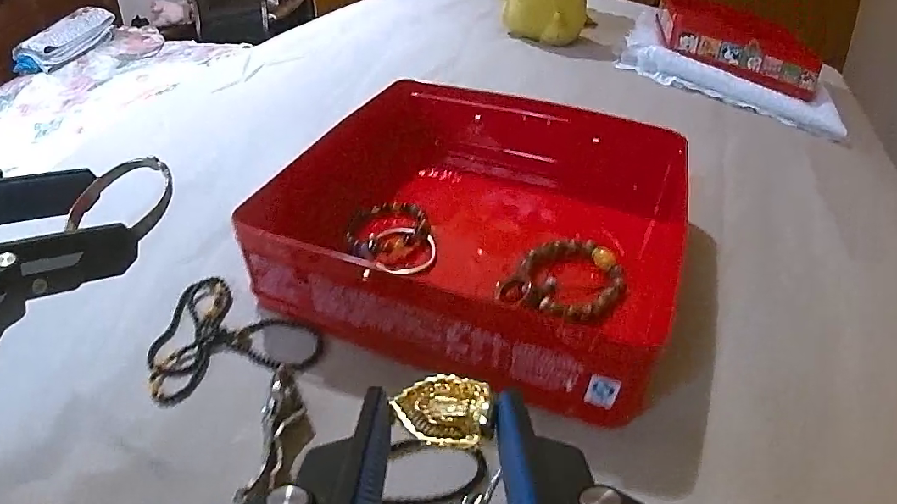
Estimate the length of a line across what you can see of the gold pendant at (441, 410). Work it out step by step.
Physical size ~ 1.8 cm
Edge pixels: (441, 374), (441, 445)
Size in pixels = 445 - 374 = 71 px
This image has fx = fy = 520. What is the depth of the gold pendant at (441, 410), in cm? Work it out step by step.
Distance from the camera = focal length * physical size / size in pixels = 520 * 1.8 / 71 = 13.2 cm
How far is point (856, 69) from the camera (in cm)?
171.8
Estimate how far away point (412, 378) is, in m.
0.29
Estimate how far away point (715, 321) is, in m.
0.31
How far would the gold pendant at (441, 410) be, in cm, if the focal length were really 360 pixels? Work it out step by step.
Distance from the camera = focal length * physical size / size in pixels = 360 * 1.8 / 71 = 9.1 cm
